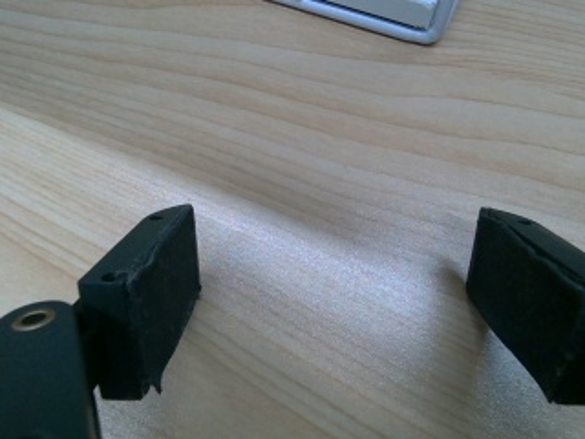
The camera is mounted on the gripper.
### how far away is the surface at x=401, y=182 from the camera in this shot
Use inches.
Close to 4.8 in.

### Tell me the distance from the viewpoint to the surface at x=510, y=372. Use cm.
Maybe 9.5 cm.

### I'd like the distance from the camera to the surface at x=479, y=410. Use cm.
Depth: 9.1 cm.

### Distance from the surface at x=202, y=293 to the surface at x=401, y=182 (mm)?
Roughly 67 mm.

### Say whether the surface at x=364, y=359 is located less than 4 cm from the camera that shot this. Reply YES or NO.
NO

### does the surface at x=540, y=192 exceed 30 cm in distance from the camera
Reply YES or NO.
NO

